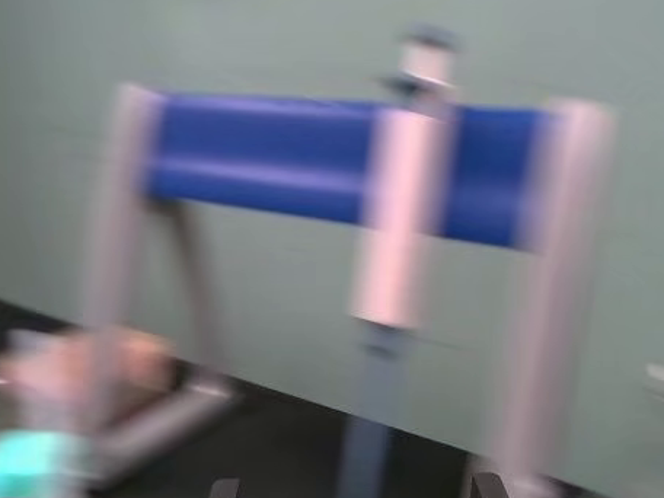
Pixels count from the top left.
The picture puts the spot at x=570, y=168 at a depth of 26.5 centimetres.
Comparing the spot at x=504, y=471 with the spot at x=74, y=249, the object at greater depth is the spot at x=74, y=249.
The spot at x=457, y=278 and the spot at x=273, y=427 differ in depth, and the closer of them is the spot at x=273, y=427.
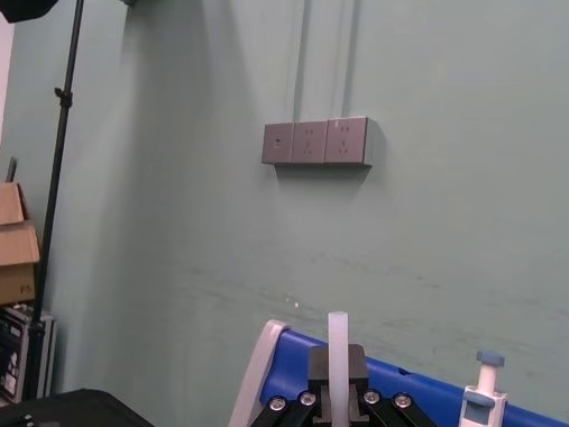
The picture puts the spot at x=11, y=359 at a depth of 161.4 centimetres.
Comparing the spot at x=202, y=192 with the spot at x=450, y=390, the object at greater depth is the spot at x=202, y=192.
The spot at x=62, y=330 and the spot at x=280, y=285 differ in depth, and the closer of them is the spot at x=280, y=285.
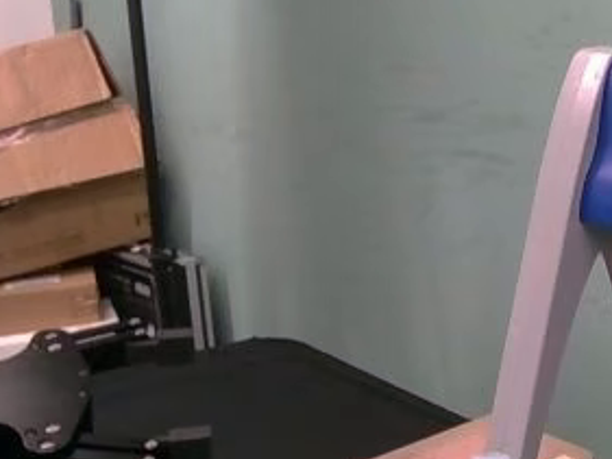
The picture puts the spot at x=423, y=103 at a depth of 108.8 centimetres.
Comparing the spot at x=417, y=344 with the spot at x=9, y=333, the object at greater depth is the spot at x=9, y=333.
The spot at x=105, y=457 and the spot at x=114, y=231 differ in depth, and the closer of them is the spot at x=105, y=457.
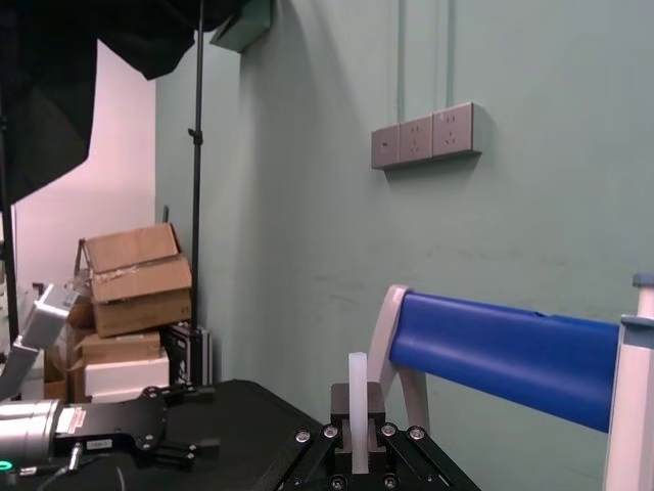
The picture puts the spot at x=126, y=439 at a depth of 38.7 centimetres.
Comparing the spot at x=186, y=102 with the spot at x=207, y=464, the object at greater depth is the spot at x=186, y=102.
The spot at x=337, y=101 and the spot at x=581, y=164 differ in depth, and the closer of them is the spot at x=581, y=164.
